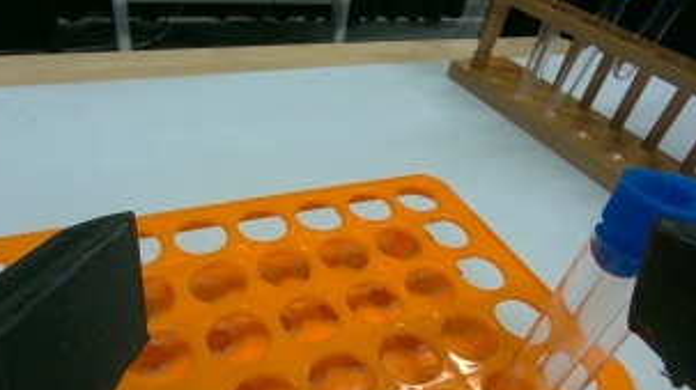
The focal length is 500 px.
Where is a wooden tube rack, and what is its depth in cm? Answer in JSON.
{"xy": [584, 136], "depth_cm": 37.0}
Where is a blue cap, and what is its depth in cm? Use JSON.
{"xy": [653, 196], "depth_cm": 9.1}
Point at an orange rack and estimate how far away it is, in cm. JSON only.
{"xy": [341, 297], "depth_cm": 16.1}
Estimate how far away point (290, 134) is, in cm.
33.0
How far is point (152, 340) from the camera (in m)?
0.141
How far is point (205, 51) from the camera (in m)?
0.461
